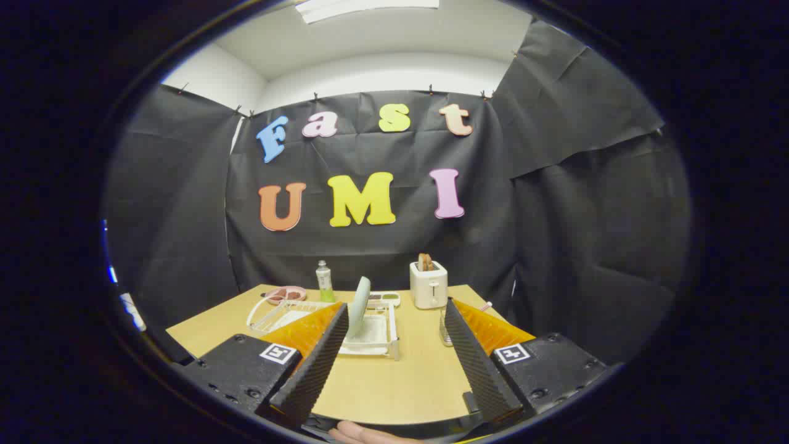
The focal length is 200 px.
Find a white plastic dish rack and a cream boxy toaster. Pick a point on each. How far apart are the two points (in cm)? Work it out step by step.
White plastic dish rack: at (377, 336), depth ~ 48.7 cm
Cream boxy toaster: at (429, 285), depth ~ 68.4 cm
Gap across the image ~ 21.0 cm
Depth gap = 68.4 - 48.7 = 19.7 cm
Total distance = sqrt(gap across the image**2 + depth gap**2) = sqrt(21.0**2 + 19.7**2) = 28.8 cm
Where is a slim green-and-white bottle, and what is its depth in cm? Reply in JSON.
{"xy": [324, 282], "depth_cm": 75.8}
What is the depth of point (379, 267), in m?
1.02
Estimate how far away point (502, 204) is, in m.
1.05
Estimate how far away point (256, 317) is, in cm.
48.1
